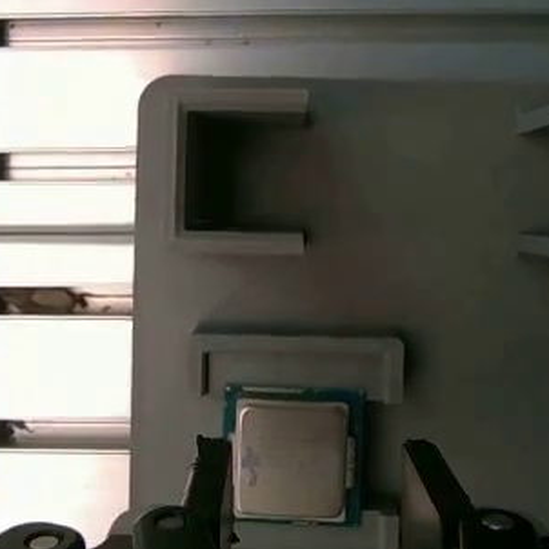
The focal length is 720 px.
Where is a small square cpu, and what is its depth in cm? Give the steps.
Location: (297, 439)
Endpoints: (290, 521), (295, 389)
Apparent span = √((295 - 290)² + (521 - 389)²) = 132 px
Physical span ≈ 3.5 cm
Distance from the camera = focal length × physical span / apparent span = 720 × 3.5 / 132 = 19.1 cm
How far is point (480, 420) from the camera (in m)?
0.203
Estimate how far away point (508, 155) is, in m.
0.203
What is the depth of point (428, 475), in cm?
13.1
